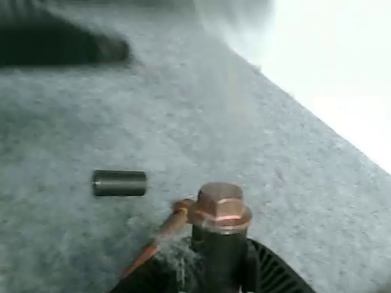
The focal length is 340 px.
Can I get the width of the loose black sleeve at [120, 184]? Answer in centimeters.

1.7 cm

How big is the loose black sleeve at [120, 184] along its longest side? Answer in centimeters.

3.5 cm

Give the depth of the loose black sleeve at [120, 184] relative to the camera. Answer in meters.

0.225 m

